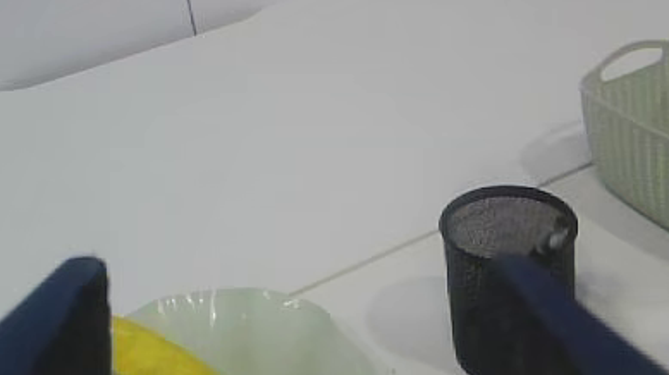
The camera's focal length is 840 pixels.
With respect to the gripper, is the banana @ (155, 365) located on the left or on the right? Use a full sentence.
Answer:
To grasp the banana @ (155, 365), the jaws have to slide left.
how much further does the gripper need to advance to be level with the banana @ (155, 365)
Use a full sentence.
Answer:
Along the tool axis, the banana @ (155, 365) sits beyond the tool tip by 0.334 m.
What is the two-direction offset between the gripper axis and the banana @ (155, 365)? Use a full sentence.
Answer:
To center the banana @ (155, 365) on the tool axis, the gripper moves 0.080 m to the left and 0.279 m down.
